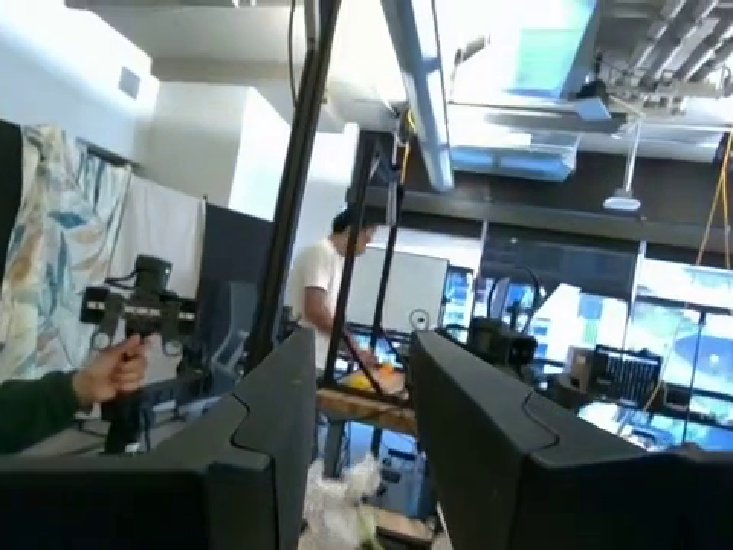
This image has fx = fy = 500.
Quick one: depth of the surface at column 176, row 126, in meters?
The range from the camera to the surface at column 176, row 126 is 3.545 m.
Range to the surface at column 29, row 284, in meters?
The surface at column 29, row 284 lies at roughly 2.041 m from the camera.
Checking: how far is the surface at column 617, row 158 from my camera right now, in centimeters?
In camera coordinates, the surface at column 617, row 158 has a depth of 383.9 cm.
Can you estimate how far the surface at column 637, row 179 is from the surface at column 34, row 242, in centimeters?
The surface at column 637, row 179 lies at a distance from the surface at column 34, row 242 of about 386.9 cm.
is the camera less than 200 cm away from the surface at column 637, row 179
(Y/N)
N
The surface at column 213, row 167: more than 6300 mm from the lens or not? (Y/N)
N
